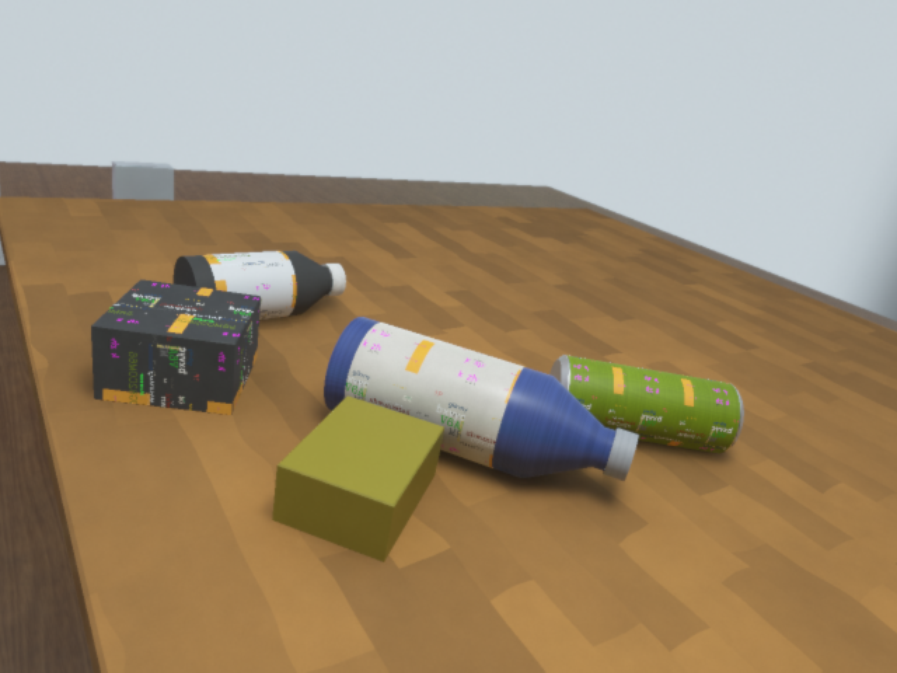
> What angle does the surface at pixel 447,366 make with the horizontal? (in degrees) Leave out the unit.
28
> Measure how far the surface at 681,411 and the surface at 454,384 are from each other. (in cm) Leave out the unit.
17.6
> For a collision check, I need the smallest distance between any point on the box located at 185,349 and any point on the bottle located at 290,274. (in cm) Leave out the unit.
2.1
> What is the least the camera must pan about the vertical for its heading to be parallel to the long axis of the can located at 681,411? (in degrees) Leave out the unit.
86
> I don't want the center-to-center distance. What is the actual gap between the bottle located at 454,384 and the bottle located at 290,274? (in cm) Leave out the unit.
11.3
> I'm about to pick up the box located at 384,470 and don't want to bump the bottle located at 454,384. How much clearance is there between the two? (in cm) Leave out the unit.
0.6
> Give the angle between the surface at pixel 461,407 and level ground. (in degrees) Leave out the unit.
66
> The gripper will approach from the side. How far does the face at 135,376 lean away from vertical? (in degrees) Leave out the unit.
0
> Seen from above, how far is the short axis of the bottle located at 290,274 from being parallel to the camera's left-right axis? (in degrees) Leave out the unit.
47
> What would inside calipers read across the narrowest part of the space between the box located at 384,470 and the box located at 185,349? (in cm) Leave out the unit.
7.5
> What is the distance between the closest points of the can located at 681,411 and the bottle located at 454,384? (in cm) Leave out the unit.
1.9
